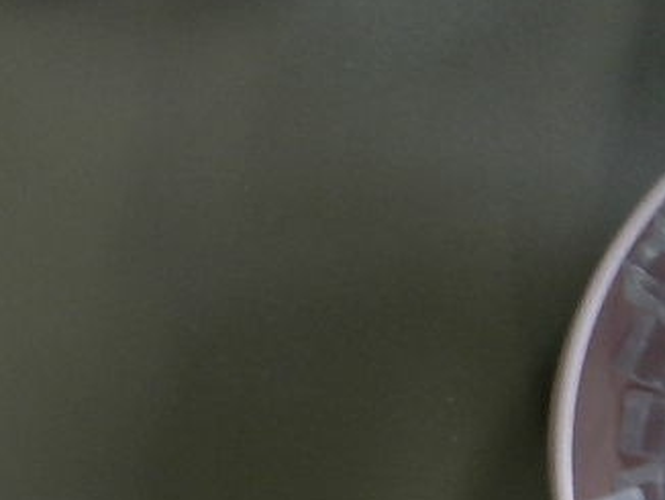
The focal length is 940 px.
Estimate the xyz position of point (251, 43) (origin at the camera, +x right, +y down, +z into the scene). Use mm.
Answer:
(-29, -73, 340)

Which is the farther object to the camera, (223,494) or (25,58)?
(25,58)

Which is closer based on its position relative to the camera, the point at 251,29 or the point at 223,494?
the point at 223,494

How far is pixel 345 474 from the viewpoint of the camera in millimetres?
319

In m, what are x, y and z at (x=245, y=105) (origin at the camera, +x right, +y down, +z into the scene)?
(-0.031, -0.051, 0.337)

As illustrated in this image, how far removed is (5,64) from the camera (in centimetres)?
33.8

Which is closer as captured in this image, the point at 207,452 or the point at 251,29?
the point at 207,452

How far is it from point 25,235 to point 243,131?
0.086m

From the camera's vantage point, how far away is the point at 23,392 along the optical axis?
32.1 cm

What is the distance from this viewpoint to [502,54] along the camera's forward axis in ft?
1.118

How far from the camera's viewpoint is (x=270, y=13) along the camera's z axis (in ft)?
1.120

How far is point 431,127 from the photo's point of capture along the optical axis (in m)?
0.336

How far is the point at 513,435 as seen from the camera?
0.321 meters

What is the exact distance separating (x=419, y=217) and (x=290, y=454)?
0.305 feet

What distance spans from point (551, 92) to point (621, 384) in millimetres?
104

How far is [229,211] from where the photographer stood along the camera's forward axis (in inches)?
13.05

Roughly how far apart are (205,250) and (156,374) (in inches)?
1.85

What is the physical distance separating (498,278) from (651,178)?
0.204 ft

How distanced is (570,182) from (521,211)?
0.063 ft

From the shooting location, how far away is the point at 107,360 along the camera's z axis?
0.323 meters

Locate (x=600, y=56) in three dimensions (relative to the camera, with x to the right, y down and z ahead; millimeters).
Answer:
(92, -67, 341)
